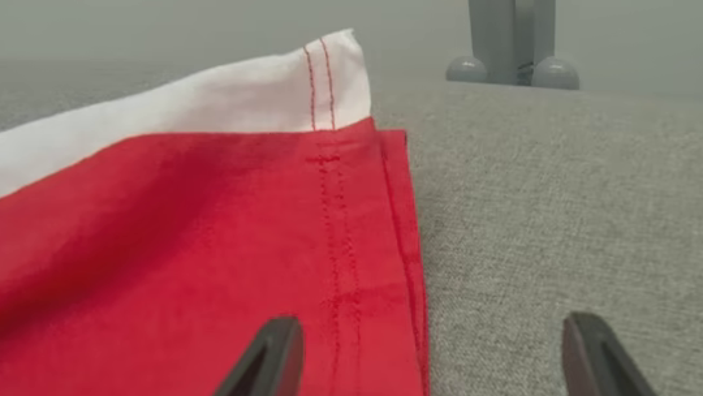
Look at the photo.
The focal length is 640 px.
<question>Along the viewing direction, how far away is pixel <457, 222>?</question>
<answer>7.4 inches</answer>
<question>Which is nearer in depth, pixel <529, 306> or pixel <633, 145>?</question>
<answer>pixel <529, 306></answer>
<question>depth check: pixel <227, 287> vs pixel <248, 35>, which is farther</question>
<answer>pixel <248, 35></answer>
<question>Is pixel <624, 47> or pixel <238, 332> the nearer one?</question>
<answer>pixel <238, 332></answer>
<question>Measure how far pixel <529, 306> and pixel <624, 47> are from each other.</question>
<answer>16.7 inches</answer>
